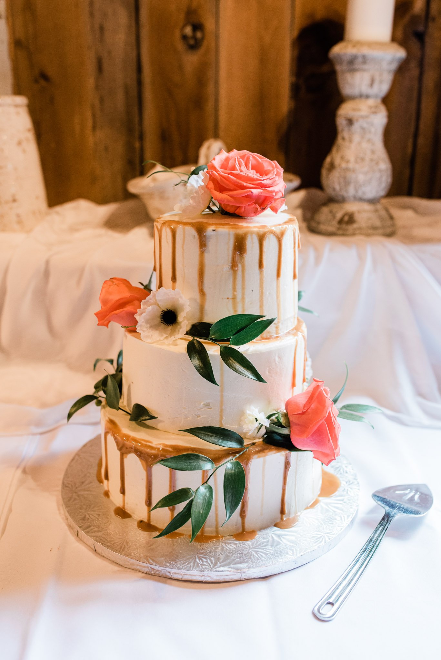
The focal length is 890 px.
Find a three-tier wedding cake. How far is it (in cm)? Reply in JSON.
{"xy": [215, 367], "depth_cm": 85.4}
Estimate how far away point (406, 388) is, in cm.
120.1
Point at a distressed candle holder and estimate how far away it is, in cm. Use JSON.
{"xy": [359, 142], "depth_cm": 128.3}
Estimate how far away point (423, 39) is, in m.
1.407
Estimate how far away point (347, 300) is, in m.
1.241
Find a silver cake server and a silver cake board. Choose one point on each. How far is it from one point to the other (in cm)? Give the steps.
Silver cake server: at (357, 567), depth: about 87.1 cm
Silver cake board: at (202, 555), depth: about 86.1 cm
Offset across the image: about 15.3 cm
Depth offset = 87.1 - 86.1 = 1.0 cm
Total distance = sqrt(offset across the image^2 + depth offset^2) = sqrt(15.3^2 + 1.0^2) = 15.3 cm
